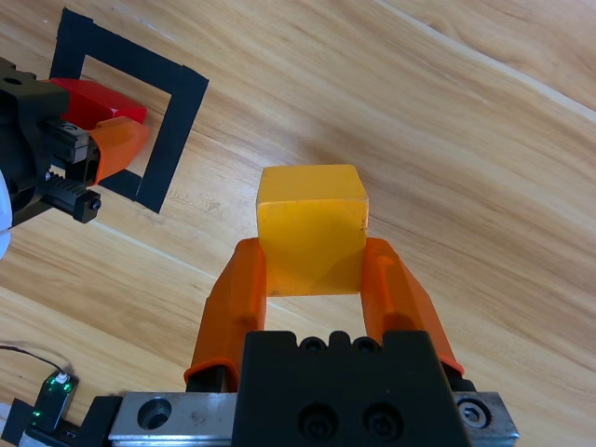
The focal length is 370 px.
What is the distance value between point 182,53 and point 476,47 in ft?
0.610

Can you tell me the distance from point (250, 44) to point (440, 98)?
0.414ft

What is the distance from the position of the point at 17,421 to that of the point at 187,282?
0.766 feet

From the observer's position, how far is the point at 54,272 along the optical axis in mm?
291

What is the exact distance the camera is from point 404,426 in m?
0.063

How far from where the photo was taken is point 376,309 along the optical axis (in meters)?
0.112

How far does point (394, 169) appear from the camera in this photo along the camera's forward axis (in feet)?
0.815

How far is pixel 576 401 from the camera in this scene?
0.295 meters

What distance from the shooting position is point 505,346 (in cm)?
28.4

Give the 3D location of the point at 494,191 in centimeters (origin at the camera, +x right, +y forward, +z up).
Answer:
(13.5, 24.8, 2.7)

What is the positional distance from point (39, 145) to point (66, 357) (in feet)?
0.756

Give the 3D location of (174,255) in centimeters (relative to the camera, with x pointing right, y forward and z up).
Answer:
(-9.4, 27.9, -1.9)

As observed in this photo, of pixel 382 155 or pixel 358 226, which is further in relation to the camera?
pixel 382 155

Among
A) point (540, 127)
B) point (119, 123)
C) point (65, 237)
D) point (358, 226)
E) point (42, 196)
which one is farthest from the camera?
point (65, 237)

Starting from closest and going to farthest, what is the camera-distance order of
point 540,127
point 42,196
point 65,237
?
point 42,196 → point 540,127 → point 65,237

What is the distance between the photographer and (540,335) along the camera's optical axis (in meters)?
0.279

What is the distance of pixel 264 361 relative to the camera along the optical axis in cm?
7.6

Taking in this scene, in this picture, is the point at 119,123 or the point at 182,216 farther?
the point at 182,216

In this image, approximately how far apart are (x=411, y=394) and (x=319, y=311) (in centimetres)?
21.9

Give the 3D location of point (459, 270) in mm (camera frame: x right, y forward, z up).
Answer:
(119, 267, -29)

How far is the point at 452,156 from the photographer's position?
24.3cm

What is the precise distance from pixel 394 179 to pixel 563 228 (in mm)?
125

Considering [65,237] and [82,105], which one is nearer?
[82,105]
